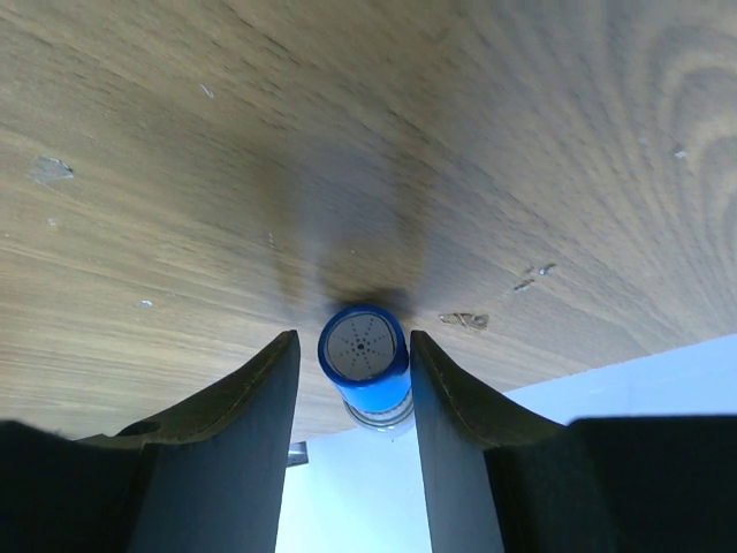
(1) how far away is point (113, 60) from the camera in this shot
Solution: 2.5in
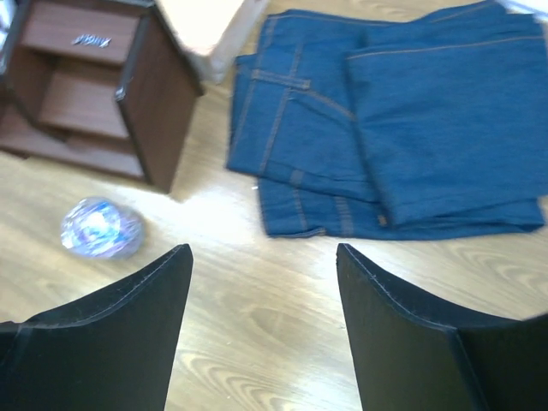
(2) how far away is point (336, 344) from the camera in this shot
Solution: 13.1in
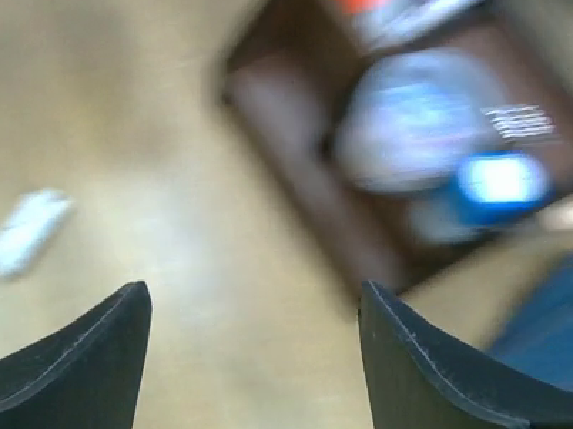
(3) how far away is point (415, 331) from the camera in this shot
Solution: 4.2in
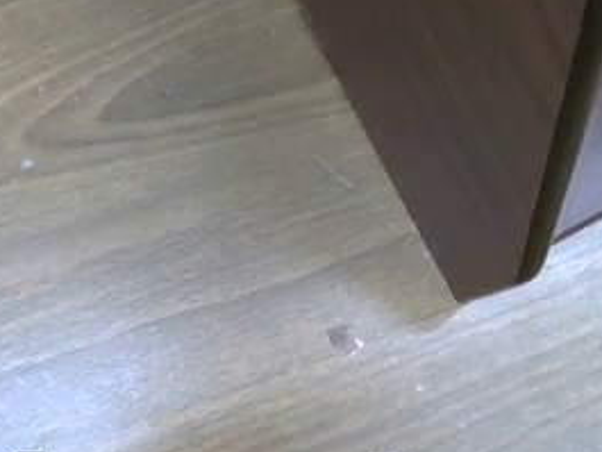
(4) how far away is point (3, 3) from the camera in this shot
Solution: 11.0in
